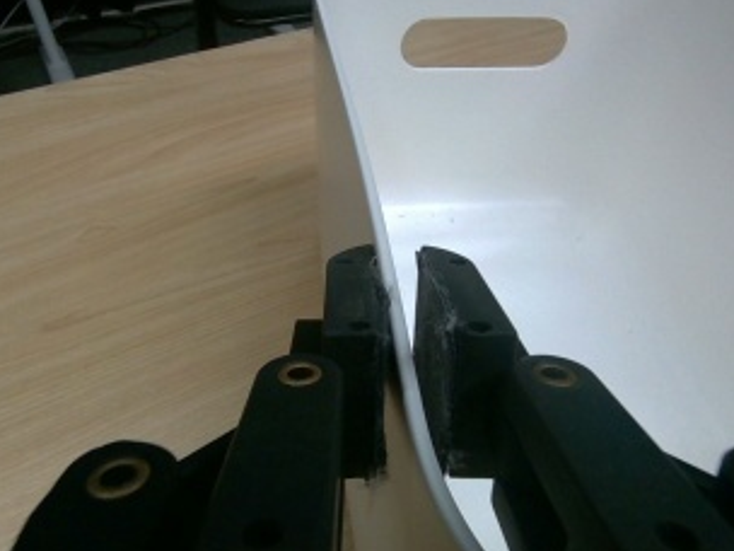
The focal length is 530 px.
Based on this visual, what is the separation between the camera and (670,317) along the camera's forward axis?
262mm

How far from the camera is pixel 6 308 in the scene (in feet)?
0.85

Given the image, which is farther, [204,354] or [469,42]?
[469,42]

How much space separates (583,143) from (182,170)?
9.73 inches

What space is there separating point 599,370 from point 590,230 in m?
0.09

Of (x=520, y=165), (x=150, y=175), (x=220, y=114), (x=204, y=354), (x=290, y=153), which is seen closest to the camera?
(x=204, y=354)

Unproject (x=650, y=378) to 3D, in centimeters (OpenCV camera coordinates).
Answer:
(12.9, 4.7, 24.3)

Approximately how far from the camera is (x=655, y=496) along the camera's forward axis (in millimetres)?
53

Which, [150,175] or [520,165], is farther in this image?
[150,175]

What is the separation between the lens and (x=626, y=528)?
0.163 ft

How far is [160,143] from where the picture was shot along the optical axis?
363mm

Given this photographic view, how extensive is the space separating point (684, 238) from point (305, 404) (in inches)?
10.15

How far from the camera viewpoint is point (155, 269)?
0.924 ft

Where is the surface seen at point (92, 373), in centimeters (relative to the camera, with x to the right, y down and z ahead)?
(-12.6, 4.5, 23.6)

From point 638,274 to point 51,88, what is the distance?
0.44m

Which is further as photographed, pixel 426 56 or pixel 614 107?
pixel 426 56

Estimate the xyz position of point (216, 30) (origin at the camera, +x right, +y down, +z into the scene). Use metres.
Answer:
(-0.312, -0.505, 1.067)

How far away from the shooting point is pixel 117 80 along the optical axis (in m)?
0.42

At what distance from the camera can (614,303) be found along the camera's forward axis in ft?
0.89

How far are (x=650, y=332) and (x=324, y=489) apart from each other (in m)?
0.25

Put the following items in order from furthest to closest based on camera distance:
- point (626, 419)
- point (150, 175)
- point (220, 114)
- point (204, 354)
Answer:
point (220, 114) → point (150, 175) → point (204, 354) → point (626, 419)

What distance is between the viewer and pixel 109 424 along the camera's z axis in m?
0.22

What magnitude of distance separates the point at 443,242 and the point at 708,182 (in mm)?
129
